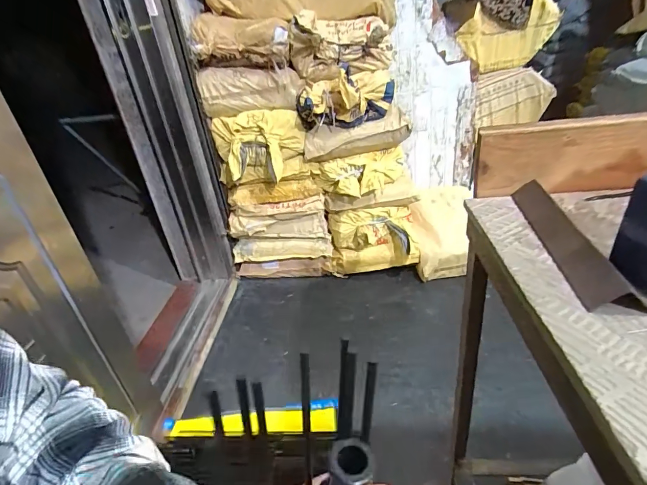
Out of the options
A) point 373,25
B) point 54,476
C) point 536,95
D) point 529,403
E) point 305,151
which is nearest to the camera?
point 54,476

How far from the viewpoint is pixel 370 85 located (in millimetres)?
1412

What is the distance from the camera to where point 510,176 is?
508mm

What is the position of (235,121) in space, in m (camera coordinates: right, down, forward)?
(-0.367, -0.505, 1.538)

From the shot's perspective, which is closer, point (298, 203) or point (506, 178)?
point (506, 178)

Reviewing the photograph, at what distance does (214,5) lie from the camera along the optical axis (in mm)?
1598

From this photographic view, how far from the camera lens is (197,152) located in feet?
5.491

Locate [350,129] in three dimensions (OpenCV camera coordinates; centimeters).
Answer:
(11.1, -45.7, 149.7)

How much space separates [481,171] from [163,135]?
5.103 ft

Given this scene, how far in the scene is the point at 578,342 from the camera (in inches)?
11.41

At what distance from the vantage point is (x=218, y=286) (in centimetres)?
185.3

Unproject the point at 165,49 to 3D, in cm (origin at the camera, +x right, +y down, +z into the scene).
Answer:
(-63.0, -76.9, 147.7)

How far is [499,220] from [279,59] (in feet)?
4.009

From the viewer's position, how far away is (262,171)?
5.271 ft

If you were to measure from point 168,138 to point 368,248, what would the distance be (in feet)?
3.430

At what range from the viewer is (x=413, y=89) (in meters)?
2.014

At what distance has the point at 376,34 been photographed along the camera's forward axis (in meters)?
1.324

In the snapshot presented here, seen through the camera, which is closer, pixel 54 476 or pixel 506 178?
pixel 54 476

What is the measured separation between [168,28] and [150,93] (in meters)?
0.277

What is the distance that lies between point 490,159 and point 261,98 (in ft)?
3.794

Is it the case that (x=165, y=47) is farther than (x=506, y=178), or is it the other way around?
(x=165, y=47)

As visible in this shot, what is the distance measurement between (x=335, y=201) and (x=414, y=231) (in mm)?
442

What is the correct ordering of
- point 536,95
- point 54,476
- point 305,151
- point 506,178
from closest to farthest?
point 54,476
point 506,178
point 305,151
point 536,95
